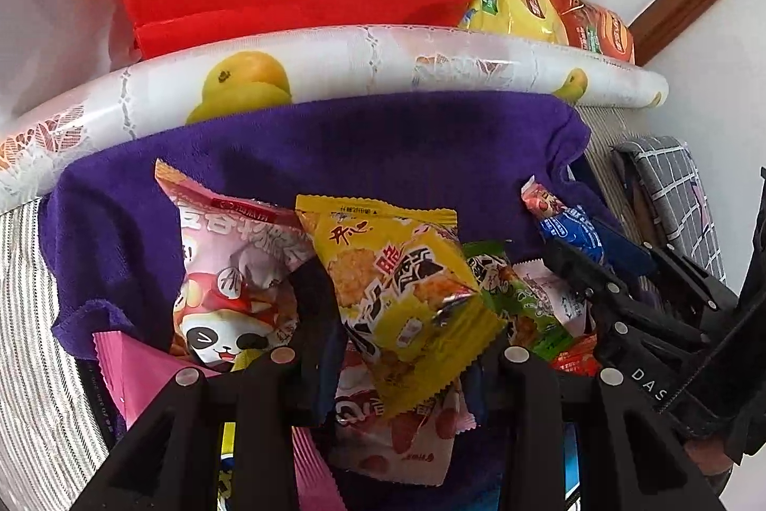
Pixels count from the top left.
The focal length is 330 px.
Can you tell me if the yellow rice-cracker packet at (414, 312) is too wide for a gripper that opens to 93mm? (yes/no) no
The purple cloth at (463, 152) doesn't move. Which direction in the frame, up or down, does the yellow rice-cracker packet at (414, 312) have to travel to reach it? up
Direction in the image for moving the purple cloth at (463, 152) to the green packet at (508, 293)? Answer up or down. down
